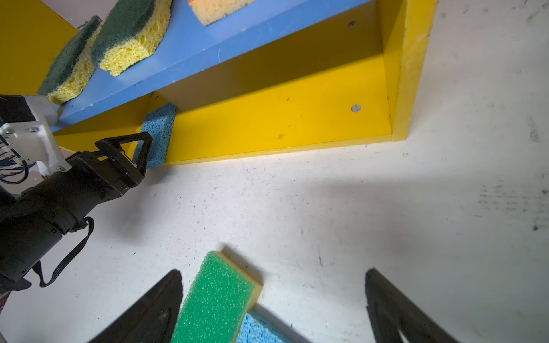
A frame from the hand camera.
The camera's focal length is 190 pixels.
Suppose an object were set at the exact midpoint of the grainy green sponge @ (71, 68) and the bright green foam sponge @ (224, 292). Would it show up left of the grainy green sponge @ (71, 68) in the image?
no

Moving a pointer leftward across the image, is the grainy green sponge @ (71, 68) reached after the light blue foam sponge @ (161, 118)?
yes

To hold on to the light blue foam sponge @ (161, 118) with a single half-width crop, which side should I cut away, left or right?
right

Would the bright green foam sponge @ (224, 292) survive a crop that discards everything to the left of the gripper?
no

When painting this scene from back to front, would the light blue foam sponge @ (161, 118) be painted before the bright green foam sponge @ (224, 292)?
yes

